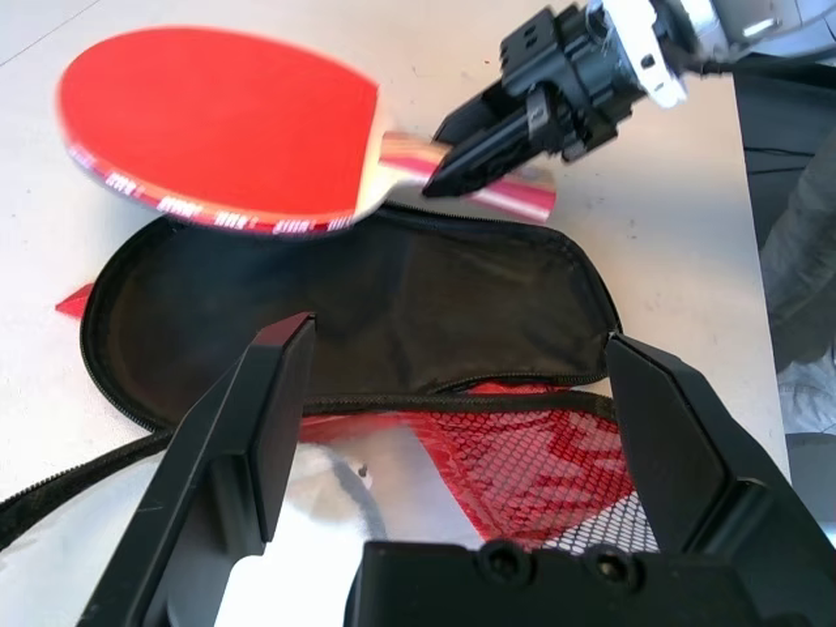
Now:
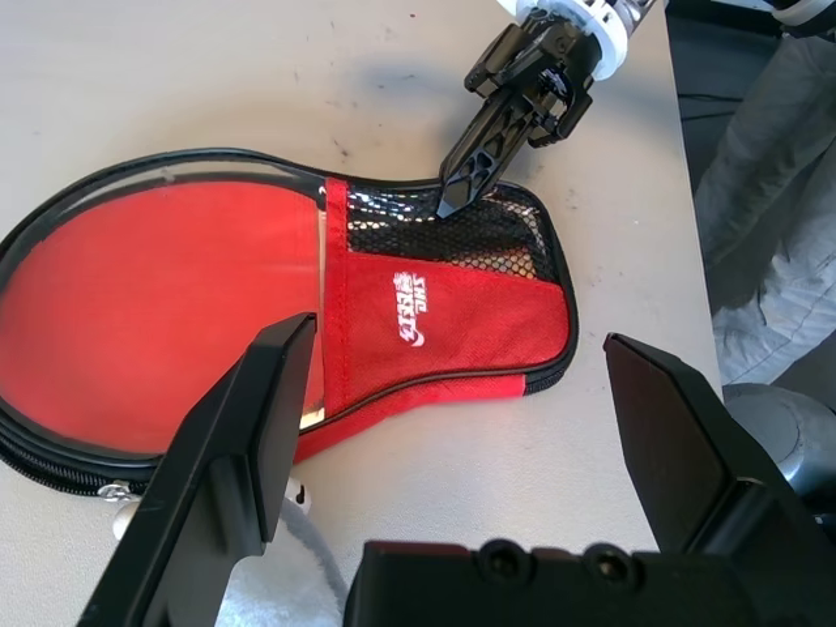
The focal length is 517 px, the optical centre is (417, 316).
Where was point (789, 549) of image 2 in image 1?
on the gripper
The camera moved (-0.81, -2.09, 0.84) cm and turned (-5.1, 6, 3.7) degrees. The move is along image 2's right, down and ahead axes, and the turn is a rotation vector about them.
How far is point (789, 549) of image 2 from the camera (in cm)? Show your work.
In image 1: it moves with the camera, so can't triangulate
Estimated depth ~ 7.1 cm
